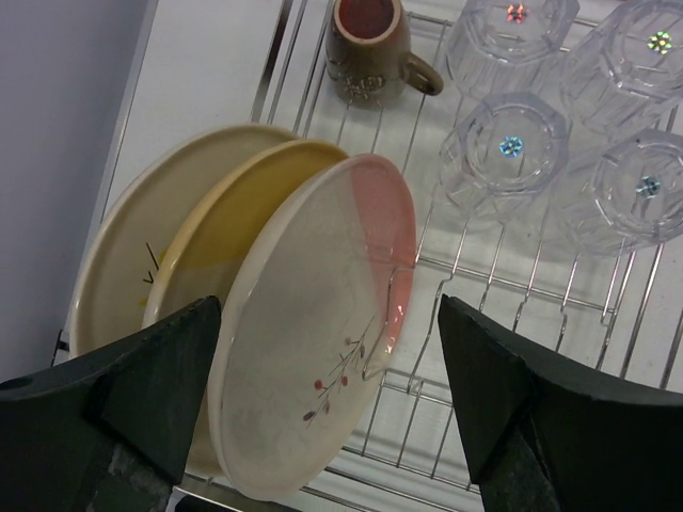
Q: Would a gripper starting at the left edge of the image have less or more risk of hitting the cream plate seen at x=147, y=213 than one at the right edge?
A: more
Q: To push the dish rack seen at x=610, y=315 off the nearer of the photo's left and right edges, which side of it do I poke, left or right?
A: left
